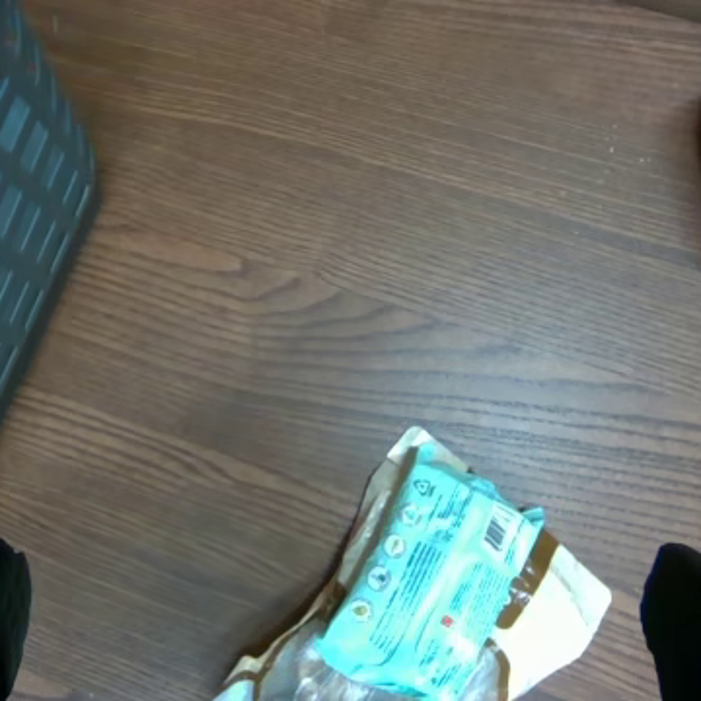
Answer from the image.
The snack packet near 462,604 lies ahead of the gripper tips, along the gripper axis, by 0.169 m.
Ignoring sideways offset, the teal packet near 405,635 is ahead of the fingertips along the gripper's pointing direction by 0.161 m.
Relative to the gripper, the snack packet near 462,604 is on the right.
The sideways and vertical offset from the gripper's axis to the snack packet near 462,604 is 0.073 m to the right and 0.193 m down.
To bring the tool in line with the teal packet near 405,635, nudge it right.
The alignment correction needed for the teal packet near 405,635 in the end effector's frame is 0.044 m to the right and 0.207 m down.
